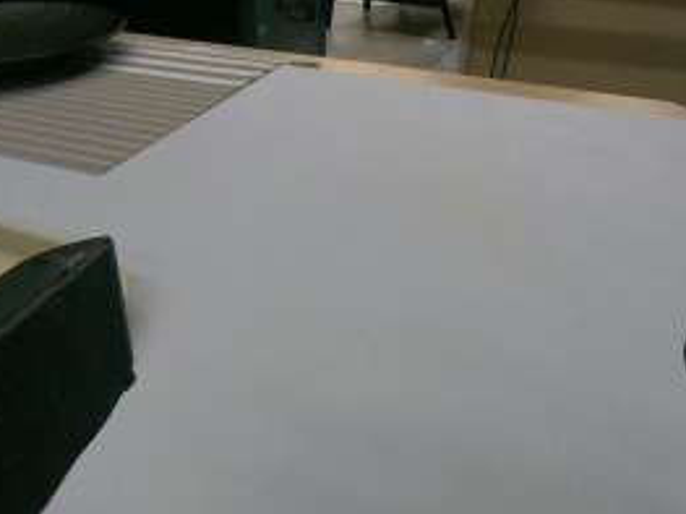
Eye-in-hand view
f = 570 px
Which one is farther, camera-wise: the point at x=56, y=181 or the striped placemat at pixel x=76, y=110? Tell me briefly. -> Looks like the striped placemat at pixel x=76, y=110.
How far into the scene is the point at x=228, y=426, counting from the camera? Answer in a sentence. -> Its depth is about 17.2 cm.
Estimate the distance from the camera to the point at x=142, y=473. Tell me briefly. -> Close to 15.9 cm.
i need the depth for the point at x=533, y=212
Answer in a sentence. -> I'd say 27.1 cm.
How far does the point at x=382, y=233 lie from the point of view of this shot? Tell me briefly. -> Around 26.0 cm.
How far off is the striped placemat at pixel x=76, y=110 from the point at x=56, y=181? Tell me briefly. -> Estimated: 10.3 cm.
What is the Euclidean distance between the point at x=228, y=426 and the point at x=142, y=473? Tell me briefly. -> Looks like 2.7 cm.
